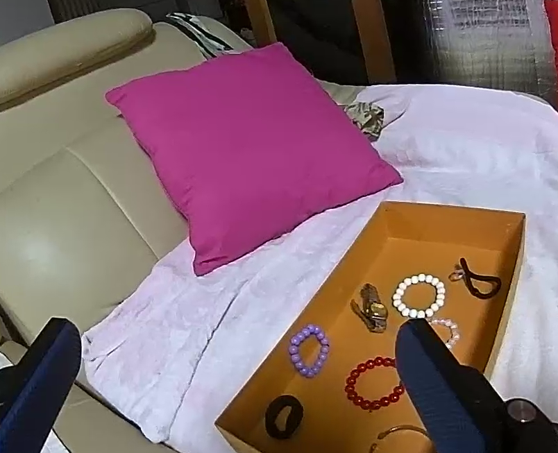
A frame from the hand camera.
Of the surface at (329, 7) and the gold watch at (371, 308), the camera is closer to the gold watch at (371, 308).
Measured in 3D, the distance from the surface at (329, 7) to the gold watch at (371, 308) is 91 centimetres.
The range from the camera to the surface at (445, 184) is 70 centimetres.
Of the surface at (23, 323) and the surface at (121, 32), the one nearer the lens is the surface at (23, 323).
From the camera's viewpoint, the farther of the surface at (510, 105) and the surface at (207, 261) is the surface at (510, 105).
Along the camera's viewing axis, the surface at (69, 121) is 72 centimetres out.
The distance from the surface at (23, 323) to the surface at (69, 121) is 39 centimetres.
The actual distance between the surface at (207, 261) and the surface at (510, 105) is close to 68 centimetres.
